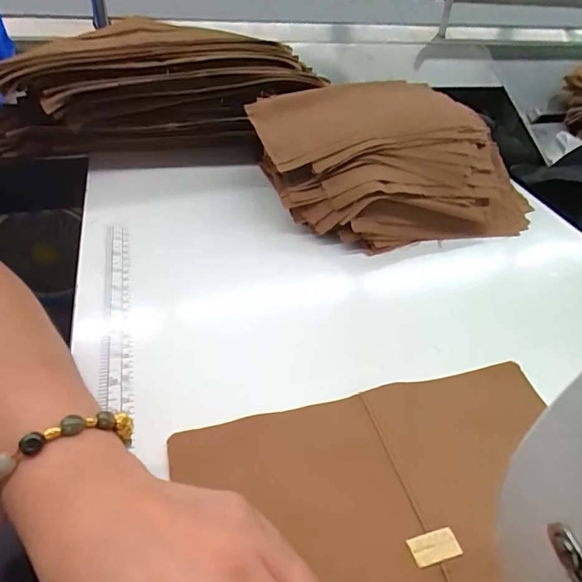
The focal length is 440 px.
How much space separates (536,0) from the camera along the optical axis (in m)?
1.025

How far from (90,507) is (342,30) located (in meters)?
1.009

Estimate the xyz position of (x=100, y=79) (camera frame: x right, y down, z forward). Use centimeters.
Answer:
(-20.5, -22.8, 47.8)

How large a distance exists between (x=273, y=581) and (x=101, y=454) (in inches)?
3.88

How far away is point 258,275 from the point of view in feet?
1.558

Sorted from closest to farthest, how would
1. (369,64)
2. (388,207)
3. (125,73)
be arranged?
(388,207) → (125,73) → (369,64)

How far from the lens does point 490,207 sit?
48.7 centimetres

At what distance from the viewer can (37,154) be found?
0.525m

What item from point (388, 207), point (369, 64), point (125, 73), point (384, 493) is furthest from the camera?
point (369, 64)

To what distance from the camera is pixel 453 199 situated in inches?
18.40

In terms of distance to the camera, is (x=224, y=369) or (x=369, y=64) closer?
(x=224, y=369)

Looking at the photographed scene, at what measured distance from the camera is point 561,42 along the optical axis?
1.048 m

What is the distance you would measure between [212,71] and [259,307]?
28.0 cm

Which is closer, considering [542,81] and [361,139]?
[361,139]

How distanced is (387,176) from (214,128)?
0.723ft

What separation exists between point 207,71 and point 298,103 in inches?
4.59

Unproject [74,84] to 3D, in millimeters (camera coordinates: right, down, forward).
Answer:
(-226, -215, 462)

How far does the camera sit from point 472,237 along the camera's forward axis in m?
0.478

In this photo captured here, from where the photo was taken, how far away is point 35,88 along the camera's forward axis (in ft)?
1.471

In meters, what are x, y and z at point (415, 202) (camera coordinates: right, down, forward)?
(0.127, -0.091, 0.452)

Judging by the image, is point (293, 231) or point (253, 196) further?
point (253, 196)

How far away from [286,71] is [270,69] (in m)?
0.021

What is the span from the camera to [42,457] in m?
0.201
